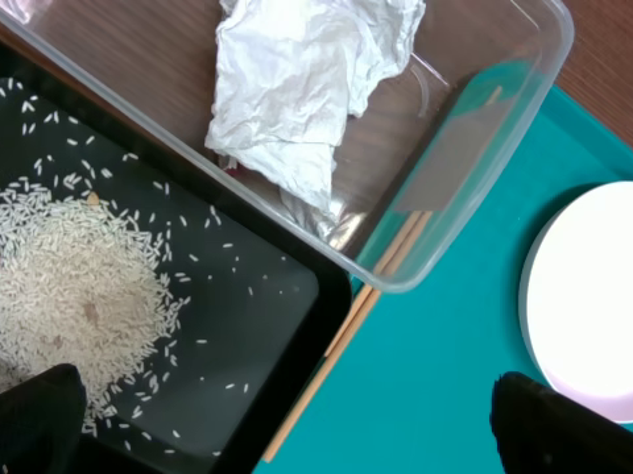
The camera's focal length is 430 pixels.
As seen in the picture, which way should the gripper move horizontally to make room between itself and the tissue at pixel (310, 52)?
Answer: left
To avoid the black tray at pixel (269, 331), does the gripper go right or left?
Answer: right
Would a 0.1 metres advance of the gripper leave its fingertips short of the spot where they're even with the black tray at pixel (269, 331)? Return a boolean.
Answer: true
